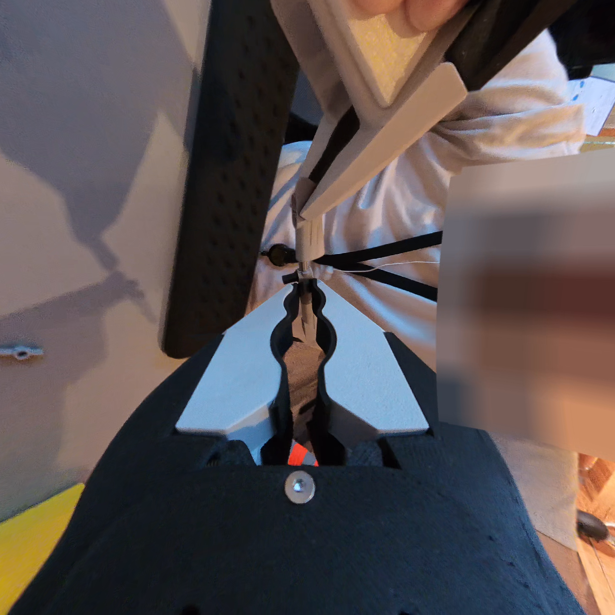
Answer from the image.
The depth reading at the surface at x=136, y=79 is 0.192 metres.
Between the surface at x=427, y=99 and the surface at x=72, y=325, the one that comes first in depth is the surface at x=427, y=99.
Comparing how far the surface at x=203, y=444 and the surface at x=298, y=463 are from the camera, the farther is the surface at x=298, y=463.
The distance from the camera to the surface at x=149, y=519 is 0.046 metres.
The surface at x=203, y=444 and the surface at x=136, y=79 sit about 0.261 metres from each other.
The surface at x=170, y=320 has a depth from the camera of 0.274 metres.
